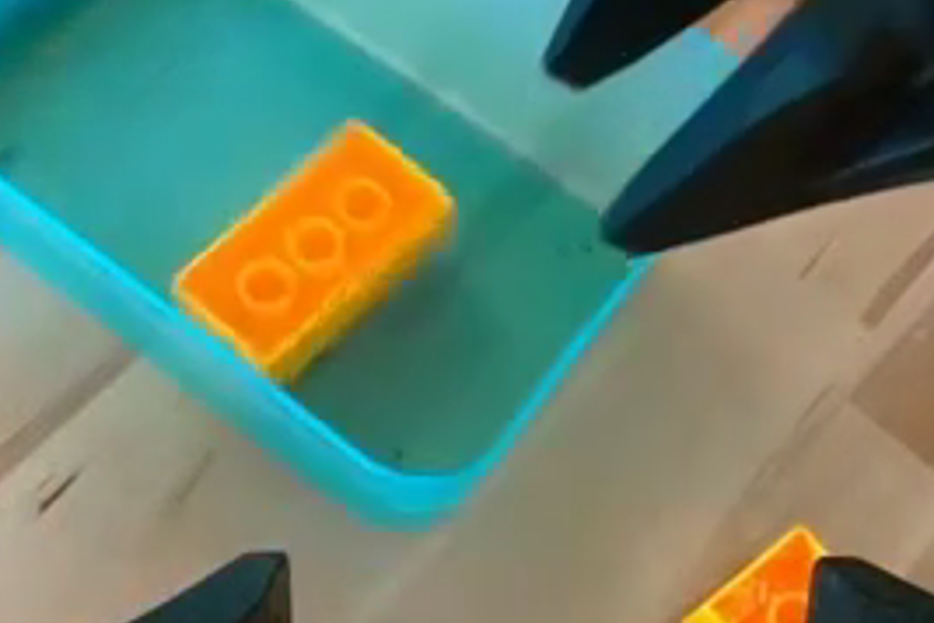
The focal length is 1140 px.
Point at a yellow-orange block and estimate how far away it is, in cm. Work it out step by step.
Position in the image: (330, 243)
Edge pixels: (267, 198), (368, 309)
Span in the image = √((368 − 267)² + (309 − 198)²) = 150 px
Real span ≈ 3.6 cm
Depth = focal length × real span / span in the image = 1140 × 3.6 / 150 = 27.4 cm
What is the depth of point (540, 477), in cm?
28.2
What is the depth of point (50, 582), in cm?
26.1
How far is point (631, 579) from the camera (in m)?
0.274
